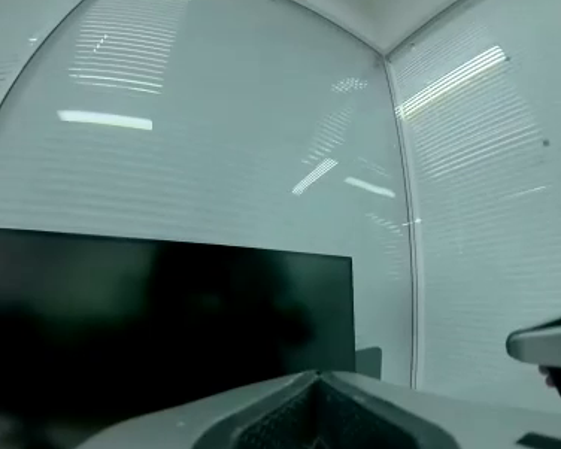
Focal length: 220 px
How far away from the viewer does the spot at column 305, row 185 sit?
Roughly 60.0 cm.
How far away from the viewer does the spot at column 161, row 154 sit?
Roughly 46.9 cm.
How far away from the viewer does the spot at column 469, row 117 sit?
Roughly 59.9 cm.
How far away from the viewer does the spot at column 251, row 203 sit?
Roughly 52.5 cm.
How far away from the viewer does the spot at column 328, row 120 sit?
Roughly 70.8 cm.
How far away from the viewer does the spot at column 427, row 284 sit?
Roughly 65.9 cm.
